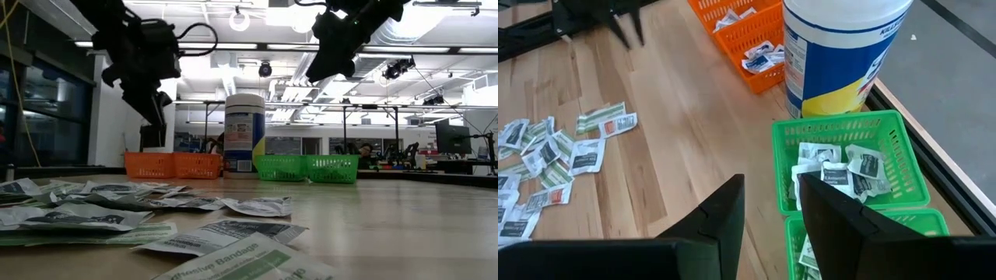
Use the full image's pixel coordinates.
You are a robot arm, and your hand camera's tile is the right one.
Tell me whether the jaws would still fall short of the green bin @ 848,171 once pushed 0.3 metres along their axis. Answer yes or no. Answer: No
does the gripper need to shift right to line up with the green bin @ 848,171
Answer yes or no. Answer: Yes
